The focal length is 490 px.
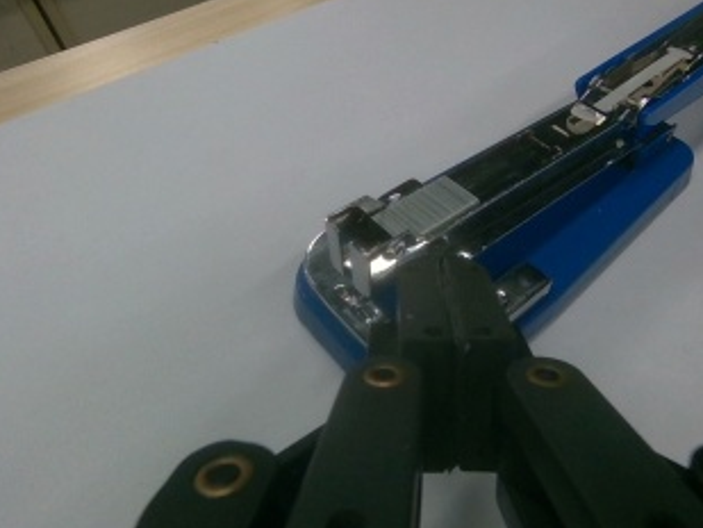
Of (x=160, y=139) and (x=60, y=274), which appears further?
(x=160, y=139)

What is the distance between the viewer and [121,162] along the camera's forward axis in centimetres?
18.9

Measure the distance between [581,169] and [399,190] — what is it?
0.053m

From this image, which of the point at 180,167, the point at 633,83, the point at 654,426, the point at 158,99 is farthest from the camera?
the point at 158,99

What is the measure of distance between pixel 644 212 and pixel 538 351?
5.7 centimetres

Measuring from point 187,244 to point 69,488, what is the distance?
0.073 meters

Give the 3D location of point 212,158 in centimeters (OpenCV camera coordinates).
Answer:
(-5.1, -3.9, 18.6)

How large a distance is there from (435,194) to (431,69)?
0.121 metres

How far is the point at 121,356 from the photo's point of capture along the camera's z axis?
0.443 ft

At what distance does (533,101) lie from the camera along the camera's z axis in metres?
0.194

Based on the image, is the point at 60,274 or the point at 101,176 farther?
the point at 101,176

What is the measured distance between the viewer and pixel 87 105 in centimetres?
21.6

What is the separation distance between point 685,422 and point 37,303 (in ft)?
0.575

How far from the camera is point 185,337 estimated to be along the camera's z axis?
13.7 centimetres

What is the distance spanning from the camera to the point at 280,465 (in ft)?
0.202

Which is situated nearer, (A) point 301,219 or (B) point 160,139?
(A) point 301,219

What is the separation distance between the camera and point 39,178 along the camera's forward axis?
18.7cm

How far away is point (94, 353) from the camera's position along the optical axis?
5.36 inches

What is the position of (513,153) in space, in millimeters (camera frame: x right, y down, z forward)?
(43, -29, 127)

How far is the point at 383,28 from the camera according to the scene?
0.795ft

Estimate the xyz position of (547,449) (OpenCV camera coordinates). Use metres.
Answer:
(0.023, 0.022, 0.056)

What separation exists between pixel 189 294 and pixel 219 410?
0.128 ft

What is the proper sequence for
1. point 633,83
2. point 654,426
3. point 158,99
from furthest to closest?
point 158,99 > point 633,83 > point 654,426
